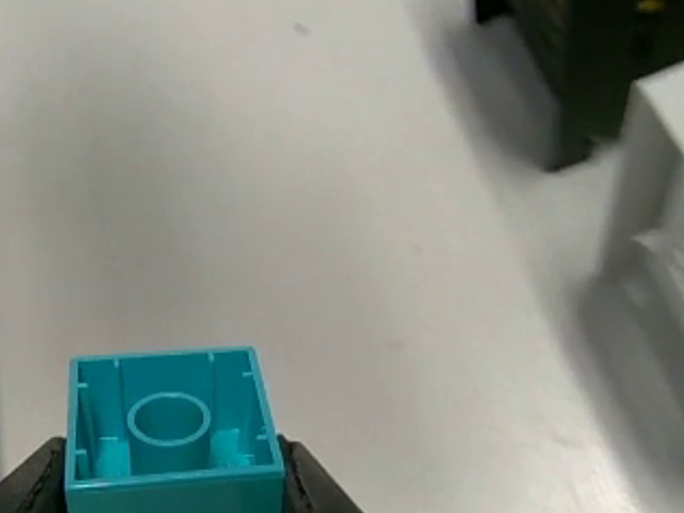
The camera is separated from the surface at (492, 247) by 16 inches.
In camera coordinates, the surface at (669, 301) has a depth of 14 inches.
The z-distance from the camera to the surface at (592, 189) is 16 inches.
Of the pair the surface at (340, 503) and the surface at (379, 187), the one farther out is the surface at (379, 187).
